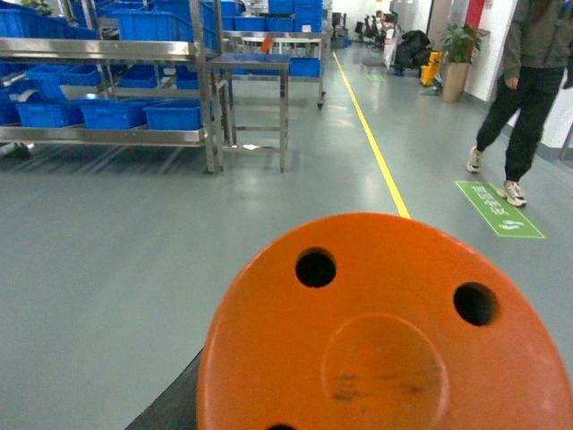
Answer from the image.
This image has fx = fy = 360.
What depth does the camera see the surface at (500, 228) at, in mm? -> Roughly 2091 mm.
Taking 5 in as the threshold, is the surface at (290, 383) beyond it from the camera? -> No
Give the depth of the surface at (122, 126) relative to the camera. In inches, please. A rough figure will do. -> The camera is 96 in from the surface at (122, 126).
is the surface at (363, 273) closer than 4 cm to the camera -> No
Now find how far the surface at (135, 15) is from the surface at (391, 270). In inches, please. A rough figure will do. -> Estimated: 99 in.
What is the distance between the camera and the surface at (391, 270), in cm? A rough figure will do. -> Looks like 8 cm.
